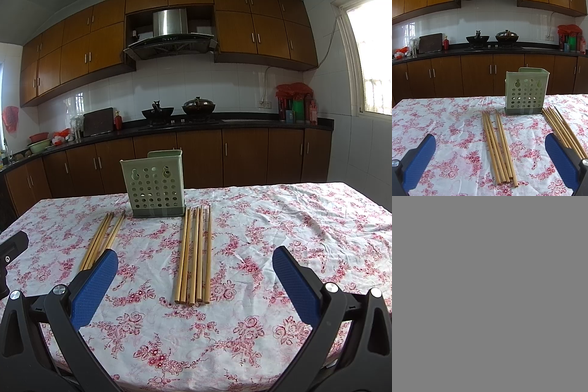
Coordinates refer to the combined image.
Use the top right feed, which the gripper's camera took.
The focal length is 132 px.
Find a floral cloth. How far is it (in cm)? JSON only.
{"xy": [449, 130], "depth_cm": 34.1}
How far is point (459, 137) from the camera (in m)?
0.320
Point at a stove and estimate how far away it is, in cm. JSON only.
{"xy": [492, 47], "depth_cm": 152.1}
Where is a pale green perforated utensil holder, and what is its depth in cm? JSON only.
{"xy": [525, 92], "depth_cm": 38.4}
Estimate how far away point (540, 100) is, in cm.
40.2
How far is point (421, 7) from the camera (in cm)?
129.4
